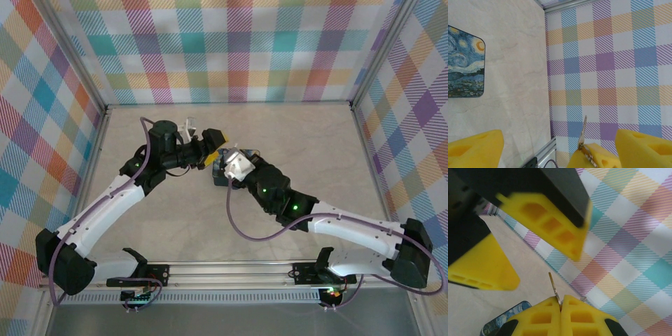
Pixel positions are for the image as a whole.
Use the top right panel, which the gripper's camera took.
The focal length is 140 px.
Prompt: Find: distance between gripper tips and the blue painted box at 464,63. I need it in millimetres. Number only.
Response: 258

